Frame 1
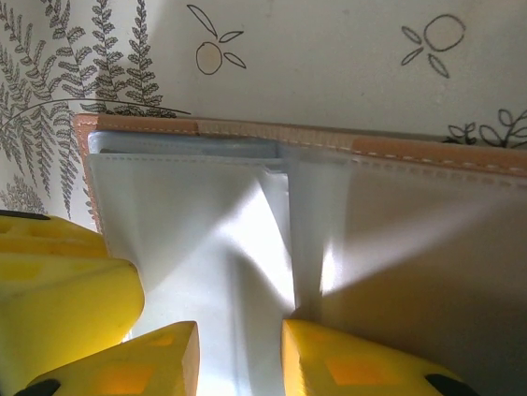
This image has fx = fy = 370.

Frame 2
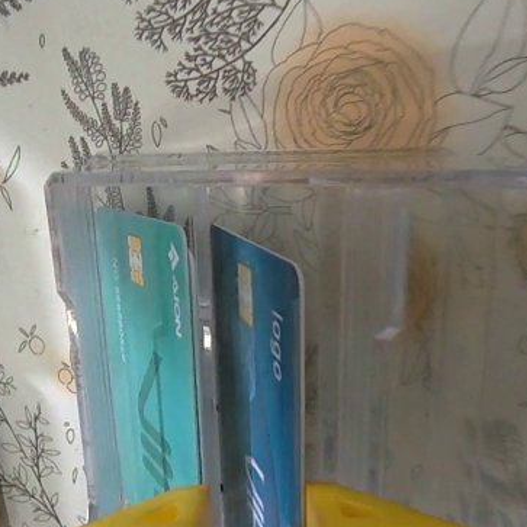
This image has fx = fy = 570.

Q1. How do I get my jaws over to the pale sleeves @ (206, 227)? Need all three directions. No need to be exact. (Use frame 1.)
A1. Left by 1cm, then up by 2cm, then forward by 2cm

